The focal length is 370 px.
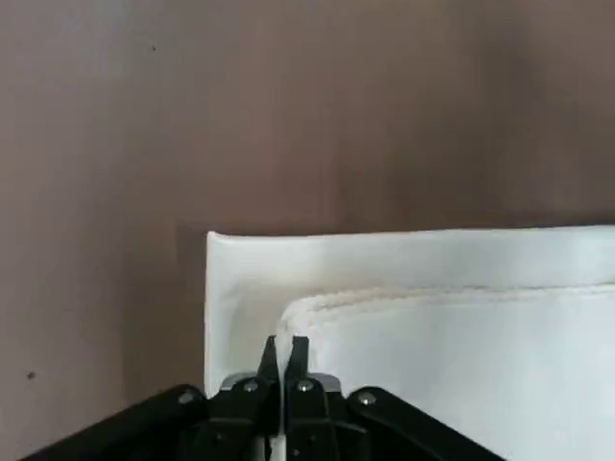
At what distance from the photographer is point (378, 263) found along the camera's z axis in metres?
0.203

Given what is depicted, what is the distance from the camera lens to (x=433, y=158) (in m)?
0.227

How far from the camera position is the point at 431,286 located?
20.8 centimetres

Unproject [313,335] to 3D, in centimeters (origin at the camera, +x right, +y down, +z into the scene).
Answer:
(0.2, 5.1, 19.2)

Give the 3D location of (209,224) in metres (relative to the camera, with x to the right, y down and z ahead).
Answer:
(-0.055, -0.006, 0.205)

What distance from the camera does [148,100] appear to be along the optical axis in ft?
0.674

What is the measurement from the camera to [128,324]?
0.642 feet

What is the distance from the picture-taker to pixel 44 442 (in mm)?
186

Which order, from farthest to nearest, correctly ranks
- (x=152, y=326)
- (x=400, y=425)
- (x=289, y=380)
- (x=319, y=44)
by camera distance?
(x=319, y=44) → (x=152, y=326) → (x=289, y=380) → (x=400, y=425)

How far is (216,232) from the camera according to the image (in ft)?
0.672

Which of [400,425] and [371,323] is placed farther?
[371,323]

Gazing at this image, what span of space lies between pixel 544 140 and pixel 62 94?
28.8 centimetres

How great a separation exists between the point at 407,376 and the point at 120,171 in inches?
7.54

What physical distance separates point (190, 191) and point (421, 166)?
0.136 metres

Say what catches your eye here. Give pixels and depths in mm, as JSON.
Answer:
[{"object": "folded cloth", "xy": [432, 318], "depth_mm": 205}]

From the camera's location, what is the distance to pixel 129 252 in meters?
0.198

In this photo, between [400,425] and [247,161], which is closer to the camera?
[400,425]

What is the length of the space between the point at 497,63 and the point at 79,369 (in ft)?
0.997
